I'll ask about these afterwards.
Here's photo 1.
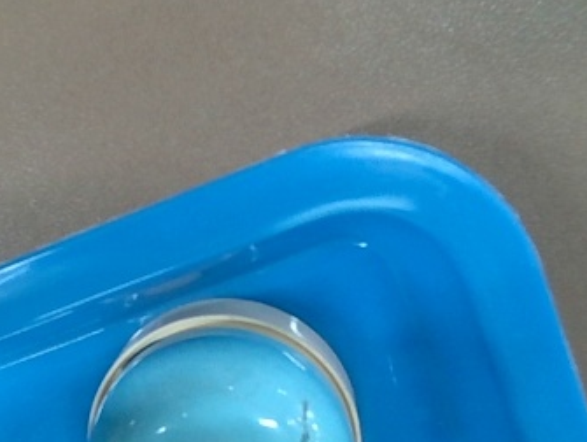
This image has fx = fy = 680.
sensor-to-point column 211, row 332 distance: 145 millimeters
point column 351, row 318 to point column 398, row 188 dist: 45 millimeters
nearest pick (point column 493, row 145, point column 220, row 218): point column 220, row 218
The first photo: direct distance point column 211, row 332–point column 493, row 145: 79 millimeters
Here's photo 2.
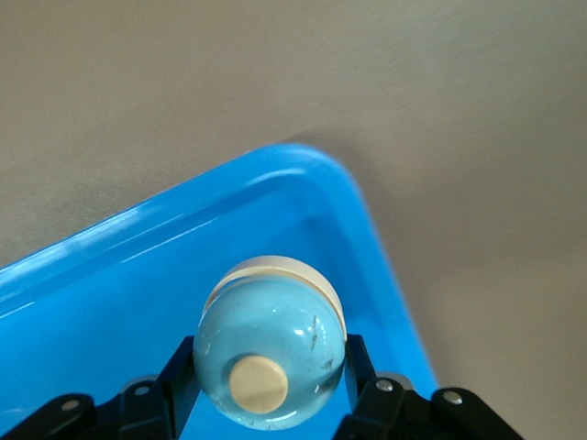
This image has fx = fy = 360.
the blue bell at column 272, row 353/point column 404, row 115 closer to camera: the blue bell at column 272, row 353
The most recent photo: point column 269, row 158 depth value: 156 millimeters
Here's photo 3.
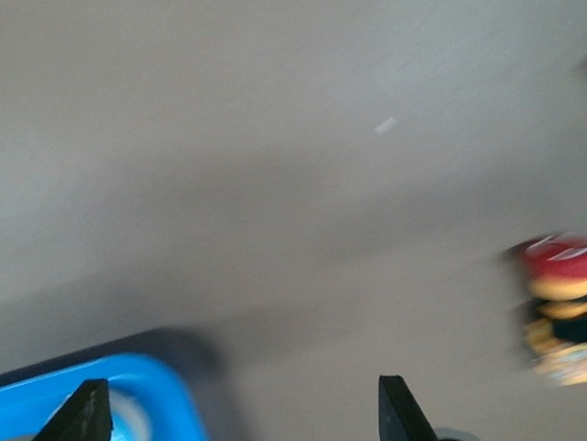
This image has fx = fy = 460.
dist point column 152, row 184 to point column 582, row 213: 253 millimeters
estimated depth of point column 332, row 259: 278 millimeters
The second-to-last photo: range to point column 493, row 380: 228 millimeters
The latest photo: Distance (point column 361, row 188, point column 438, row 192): 45 millimeters
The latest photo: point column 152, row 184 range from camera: 270 millimeters
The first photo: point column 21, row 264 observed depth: 133 millimeters
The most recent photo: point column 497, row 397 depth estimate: 294 millimeters
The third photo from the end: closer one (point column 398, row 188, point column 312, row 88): point column 398, row 188
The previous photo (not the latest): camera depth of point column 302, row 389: 120 millimeters
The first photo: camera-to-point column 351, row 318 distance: 163 millimeters
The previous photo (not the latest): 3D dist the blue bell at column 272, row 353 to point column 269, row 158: 82 millimeters
